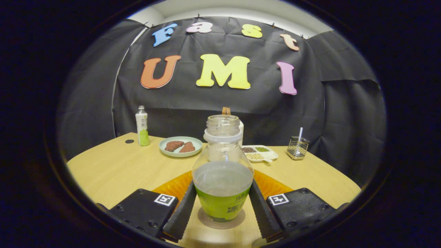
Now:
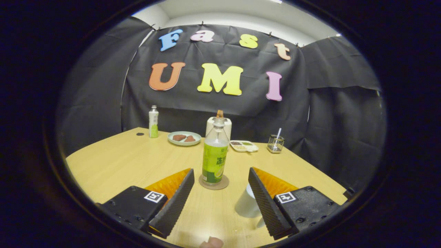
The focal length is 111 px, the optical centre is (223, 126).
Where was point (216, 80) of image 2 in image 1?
[219, 72]
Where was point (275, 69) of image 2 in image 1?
[285, 59]
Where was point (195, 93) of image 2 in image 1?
[194, 89]
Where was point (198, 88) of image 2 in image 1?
[197, 82]
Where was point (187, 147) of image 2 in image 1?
[184, 158]
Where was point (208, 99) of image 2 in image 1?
[210, 95]
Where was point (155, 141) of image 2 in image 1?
[145, 151]
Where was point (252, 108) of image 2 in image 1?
[264, 104]
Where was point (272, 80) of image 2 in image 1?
[284, 71]
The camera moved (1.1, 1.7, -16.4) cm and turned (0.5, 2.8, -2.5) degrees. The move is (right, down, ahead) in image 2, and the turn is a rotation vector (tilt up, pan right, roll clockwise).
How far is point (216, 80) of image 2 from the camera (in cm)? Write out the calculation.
Match in image 1: (219, 72)
Lens distortion: too large to triangulate
Estimated depth ≈ 80.8 cm
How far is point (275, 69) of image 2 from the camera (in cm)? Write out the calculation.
Match in image 1: (285, 59)
Lens distortion: too large to triangulate
Estimated depth ≈ 82.5 cm
